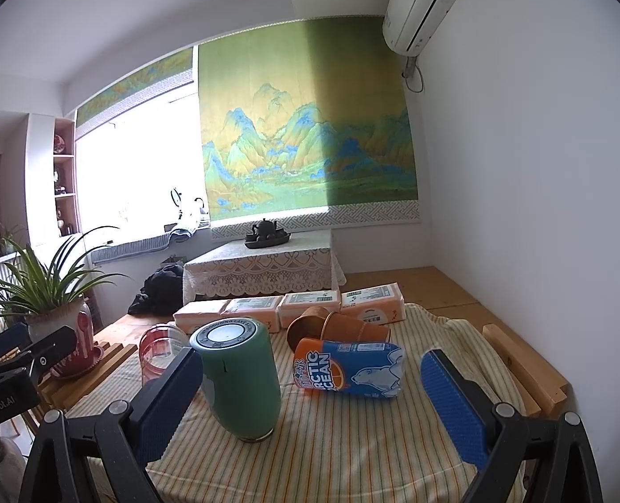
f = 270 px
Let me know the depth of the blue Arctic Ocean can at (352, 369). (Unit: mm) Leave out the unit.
276
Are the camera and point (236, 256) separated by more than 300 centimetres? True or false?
false
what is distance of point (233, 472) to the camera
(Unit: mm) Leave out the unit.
188
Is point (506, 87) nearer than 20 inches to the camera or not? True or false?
false
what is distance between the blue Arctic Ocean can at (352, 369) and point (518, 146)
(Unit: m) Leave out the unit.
0.978
